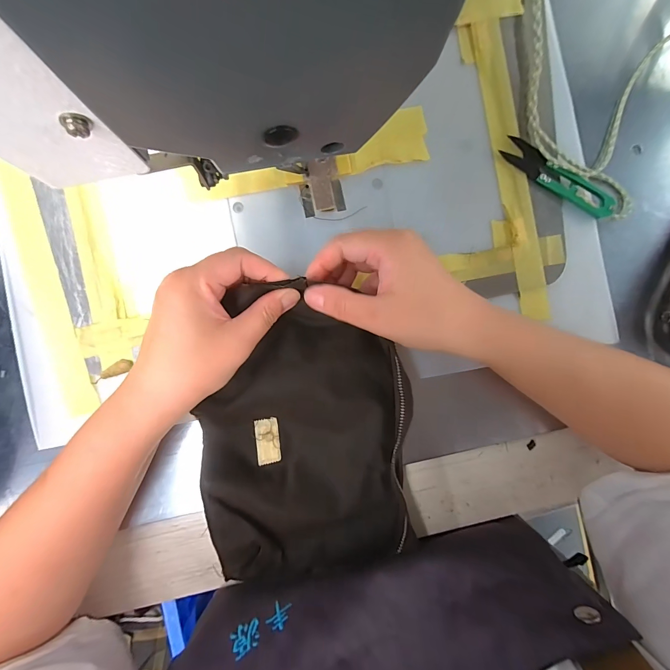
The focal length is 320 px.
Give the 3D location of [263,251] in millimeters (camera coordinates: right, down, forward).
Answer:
(-60, -70, 270)

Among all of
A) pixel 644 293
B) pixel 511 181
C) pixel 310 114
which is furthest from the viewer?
pixel 644 293

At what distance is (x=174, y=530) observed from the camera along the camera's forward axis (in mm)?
265

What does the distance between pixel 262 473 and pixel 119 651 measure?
170 millimetres

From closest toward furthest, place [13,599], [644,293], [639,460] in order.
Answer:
[13,599] < [639,460] < [644,293]

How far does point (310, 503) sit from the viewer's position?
256mm

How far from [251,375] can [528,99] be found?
1.060ft

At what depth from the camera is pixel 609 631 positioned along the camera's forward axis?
0.17 metres

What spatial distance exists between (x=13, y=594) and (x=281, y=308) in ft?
0.74

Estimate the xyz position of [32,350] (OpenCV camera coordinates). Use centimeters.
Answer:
(-23.4, 1.2, 24.8)

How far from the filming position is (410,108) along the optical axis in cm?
26.5

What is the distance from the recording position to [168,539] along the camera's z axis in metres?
0.27

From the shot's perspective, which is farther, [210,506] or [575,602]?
[210,506]

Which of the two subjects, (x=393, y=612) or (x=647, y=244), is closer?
(x=393, y=612)

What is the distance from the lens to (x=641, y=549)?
21.4cm

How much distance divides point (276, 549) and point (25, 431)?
0.22m

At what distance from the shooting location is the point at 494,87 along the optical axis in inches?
10.73

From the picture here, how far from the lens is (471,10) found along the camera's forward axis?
0.27m

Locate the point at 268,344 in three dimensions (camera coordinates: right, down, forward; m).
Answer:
(-0.049, 0.007, 0.236)

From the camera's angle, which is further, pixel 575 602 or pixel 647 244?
pixel 647 244

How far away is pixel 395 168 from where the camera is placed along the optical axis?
0.27 meters

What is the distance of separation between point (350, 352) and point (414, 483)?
0.452 ft

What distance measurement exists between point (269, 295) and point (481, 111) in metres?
0.24
